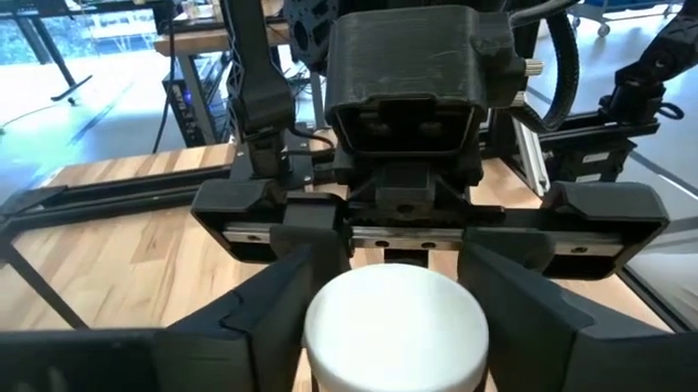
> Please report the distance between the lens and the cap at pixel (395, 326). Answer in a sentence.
The distance from the camera to the cap at pixel (395, 326) is 8.3 cm.
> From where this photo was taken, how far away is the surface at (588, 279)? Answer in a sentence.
The photo places the surface at (588, 279) at a depth of 16.4 cm.
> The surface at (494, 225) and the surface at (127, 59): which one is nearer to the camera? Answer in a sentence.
The nearer to the camera, of the surface at (494, 225) and the surface at (127, 59), is the surface at (494, 225).
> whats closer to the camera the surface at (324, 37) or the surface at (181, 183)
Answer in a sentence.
Between the surface at (324, 37) and the surface at (181, 183), the lens is nearest to the surface at (324, 37).
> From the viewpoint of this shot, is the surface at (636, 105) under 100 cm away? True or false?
true
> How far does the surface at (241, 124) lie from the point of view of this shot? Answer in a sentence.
In camera coordinates, the surface at (241, 124) has a depth of 46.1 cm.
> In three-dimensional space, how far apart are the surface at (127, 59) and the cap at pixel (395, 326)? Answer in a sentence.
Going straight from the surface at (127, 59) to the cap at pixel (395, 326) covers 473.5 cm.
